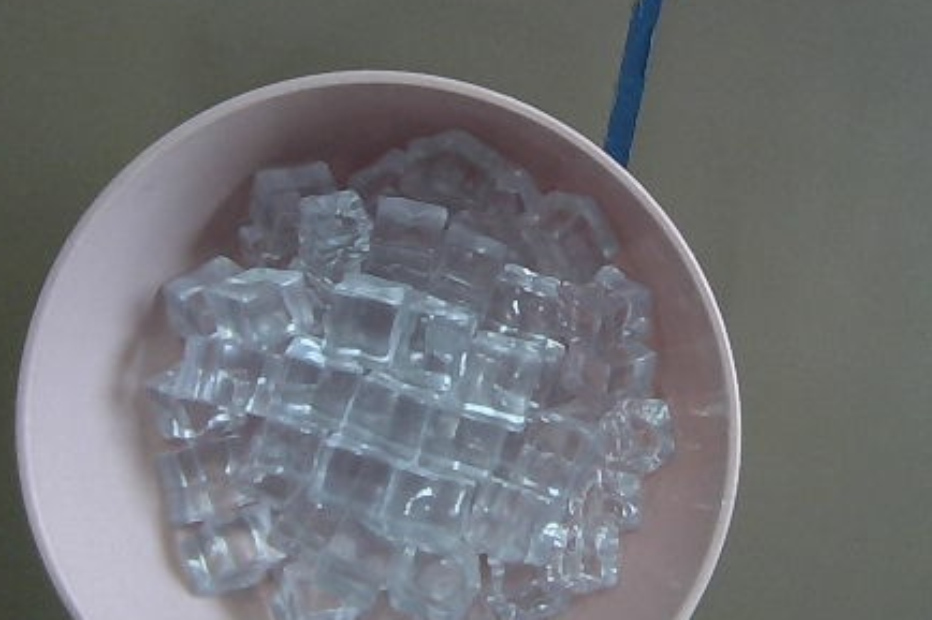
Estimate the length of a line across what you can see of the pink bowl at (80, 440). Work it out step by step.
Real span ≈ 20.2 cm
Opposite edges: (16, 416), (739, 416)
Span in the image = 739 - 16 = 723 px
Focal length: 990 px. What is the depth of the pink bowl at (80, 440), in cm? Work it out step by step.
Depth = focal length × real span / span in the image = 990 × 20.2 / 723 = 27.7 cm
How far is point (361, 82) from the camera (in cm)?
27.2
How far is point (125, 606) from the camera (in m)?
0.295
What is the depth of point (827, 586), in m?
0.374
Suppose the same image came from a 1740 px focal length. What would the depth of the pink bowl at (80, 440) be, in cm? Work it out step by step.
Depth = focal length × real span / span in the image = 1740 × 20.2 / 723 = 48.6 cm
